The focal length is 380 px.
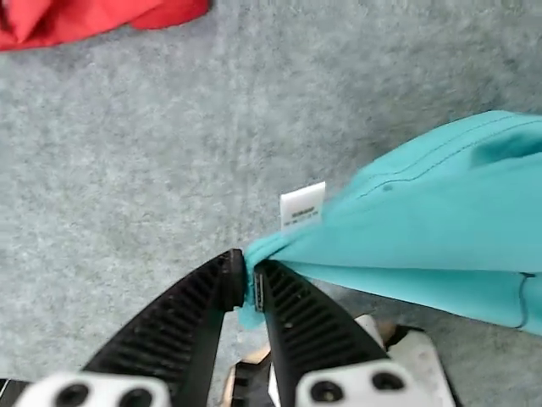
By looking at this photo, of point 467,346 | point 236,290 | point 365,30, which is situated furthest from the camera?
point 467,346

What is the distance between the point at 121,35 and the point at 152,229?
10.6 centimetres

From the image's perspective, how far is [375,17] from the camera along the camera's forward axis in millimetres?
186

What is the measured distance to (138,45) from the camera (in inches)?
7.84

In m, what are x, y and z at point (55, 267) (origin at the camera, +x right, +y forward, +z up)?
(-0.129, 0.243, -0.043)

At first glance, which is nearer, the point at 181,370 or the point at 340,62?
the point at 181,370

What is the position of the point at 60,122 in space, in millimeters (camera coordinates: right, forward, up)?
(-111, 215, 42)

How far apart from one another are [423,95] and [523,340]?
0.511ft

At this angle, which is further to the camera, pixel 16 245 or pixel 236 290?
pixel 16 245

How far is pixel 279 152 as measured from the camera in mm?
208

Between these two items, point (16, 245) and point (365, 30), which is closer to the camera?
point (365, 30)

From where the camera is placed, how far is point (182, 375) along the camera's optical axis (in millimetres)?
79

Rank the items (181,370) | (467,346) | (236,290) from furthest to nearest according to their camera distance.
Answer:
(467,346)
(236,290)
(181,370)

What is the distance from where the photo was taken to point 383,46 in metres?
0.189

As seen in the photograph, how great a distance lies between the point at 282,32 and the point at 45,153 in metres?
0.148

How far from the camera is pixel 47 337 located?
26.0 centimetres

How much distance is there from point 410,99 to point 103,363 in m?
0.178

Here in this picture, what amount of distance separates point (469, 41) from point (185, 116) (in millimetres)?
146

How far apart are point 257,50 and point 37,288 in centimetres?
20.2

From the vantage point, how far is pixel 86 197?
0.227 metres

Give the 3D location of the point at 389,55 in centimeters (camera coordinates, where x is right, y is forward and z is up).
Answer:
(6.4, 19.0, 7.0)

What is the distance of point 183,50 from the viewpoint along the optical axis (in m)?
0.198

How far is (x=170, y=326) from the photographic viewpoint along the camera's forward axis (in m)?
0.093
